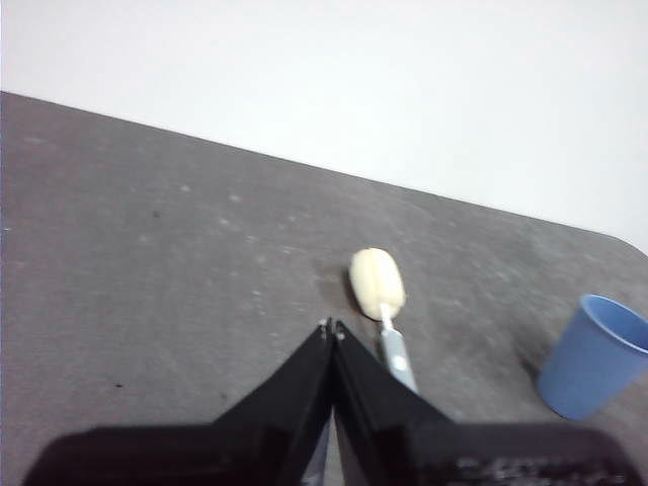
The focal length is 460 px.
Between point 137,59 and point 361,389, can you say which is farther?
point 137,59

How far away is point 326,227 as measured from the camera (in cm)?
63.9

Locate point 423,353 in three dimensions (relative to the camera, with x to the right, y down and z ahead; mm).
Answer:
(94, 112, 469)

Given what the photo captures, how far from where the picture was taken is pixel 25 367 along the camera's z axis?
30.6 cm

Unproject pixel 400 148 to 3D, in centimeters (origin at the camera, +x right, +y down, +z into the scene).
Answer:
(12.5, -17.4, 83.7)

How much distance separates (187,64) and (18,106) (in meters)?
0.234

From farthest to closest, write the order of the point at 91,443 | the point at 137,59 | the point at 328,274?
the point at 137,59
the point at 328,274
the point at 91,443

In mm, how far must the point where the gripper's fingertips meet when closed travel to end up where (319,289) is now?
372

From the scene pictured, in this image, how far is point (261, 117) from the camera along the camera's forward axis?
0.754 meters

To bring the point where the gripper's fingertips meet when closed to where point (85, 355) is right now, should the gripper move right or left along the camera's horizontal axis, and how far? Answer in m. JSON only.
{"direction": "left", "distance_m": 0.175}

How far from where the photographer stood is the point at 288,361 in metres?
0.104

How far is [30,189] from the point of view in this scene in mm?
475

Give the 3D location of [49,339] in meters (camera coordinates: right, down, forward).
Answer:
(-0.202, 0.069, 0.330)

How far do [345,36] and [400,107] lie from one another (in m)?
0.153

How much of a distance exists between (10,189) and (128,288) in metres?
0.183

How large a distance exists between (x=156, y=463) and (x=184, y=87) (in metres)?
0.730

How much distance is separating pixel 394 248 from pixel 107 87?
1.582 ft

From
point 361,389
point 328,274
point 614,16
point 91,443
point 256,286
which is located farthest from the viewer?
point 614,16

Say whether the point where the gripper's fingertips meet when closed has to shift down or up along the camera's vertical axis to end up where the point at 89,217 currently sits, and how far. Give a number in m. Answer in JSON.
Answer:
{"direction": "up", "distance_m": 0.054}

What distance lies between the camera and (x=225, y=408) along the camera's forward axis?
1.091 feet

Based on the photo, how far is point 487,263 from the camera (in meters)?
0.719

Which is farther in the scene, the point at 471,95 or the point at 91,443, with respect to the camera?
the point at 471,95

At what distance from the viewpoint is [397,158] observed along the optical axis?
33.37 inches

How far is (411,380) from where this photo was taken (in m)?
0.400

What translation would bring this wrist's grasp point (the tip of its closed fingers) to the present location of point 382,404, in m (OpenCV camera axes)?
(0.009, 0.003, -0.048)

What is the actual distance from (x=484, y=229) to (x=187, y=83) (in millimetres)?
562

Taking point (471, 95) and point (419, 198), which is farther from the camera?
point (419, 198)
